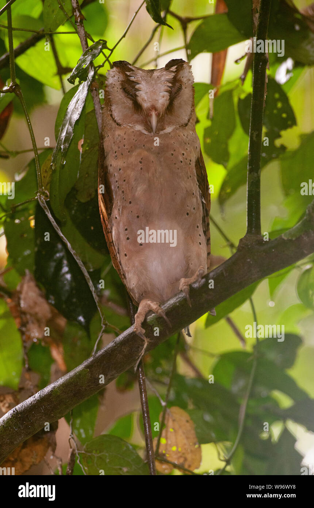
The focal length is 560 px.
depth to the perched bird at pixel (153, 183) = 48.5cm
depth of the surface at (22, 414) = 43.8cm
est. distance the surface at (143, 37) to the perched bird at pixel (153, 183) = 18.1cm
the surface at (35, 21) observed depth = 54.5cm
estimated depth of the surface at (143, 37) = 56.9cm
